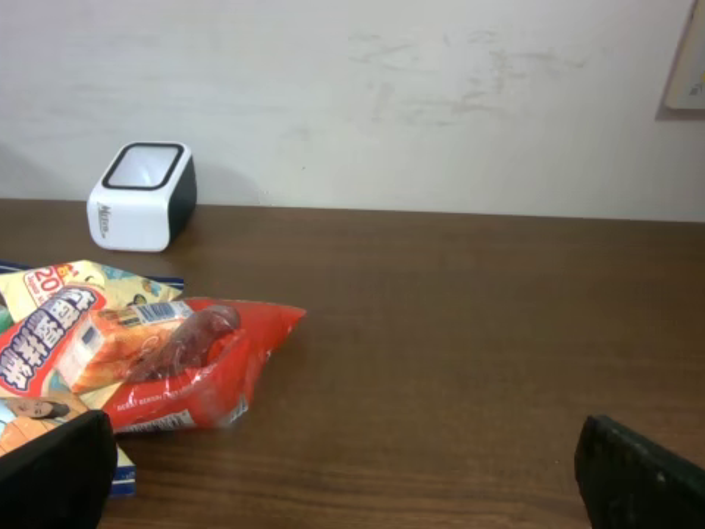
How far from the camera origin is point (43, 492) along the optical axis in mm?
72

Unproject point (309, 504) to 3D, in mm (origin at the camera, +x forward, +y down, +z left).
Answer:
(265, 134, 24)

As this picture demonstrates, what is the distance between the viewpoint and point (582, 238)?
0.57m

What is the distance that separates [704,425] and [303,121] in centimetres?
48.4

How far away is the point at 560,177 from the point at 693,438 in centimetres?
36.0

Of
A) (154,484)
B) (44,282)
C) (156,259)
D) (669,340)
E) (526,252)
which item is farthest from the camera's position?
(526,252)

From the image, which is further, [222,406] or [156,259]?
[156,259]

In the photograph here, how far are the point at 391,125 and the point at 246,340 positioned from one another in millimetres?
363

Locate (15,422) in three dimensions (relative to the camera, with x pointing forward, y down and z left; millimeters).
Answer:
(237, 80, 171)

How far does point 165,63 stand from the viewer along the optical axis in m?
0.56

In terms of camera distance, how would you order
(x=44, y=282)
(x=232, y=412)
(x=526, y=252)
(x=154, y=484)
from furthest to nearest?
(x=526, y=252)
(x=44, y=282)
(x=232, y=412)
(x=154, y=484)

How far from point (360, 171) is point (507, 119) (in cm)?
18.5

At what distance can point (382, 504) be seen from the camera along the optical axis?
0.875 feet

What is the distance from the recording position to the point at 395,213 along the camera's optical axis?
2.045 feet

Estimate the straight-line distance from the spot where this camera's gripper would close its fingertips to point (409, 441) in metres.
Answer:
0.23

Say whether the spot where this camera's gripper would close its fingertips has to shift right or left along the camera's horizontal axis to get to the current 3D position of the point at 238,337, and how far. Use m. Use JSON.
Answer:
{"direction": "left", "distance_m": 0.071}

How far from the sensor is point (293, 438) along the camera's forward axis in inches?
12.00

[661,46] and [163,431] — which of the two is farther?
[661,46]

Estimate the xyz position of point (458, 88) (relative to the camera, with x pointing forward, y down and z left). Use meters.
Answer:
(0.549, -0.202, -0.123)

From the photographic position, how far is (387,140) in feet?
1.92

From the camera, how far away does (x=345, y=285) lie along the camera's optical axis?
1.535 ft

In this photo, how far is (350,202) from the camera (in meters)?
0.63

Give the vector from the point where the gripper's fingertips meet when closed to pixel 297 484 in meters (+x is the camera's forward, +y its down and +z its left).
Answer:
(0.181, 0.093, 0.030)

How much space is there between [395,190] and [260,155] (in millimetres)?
178

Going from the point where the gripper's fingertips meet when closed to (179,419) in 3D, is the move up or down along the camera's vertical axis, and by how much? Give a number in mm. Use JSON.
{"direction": "down", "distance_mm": 56}

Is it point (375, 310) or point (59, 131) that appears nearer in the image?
point (375, 310)

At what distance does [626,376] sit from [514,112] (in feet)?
1.08
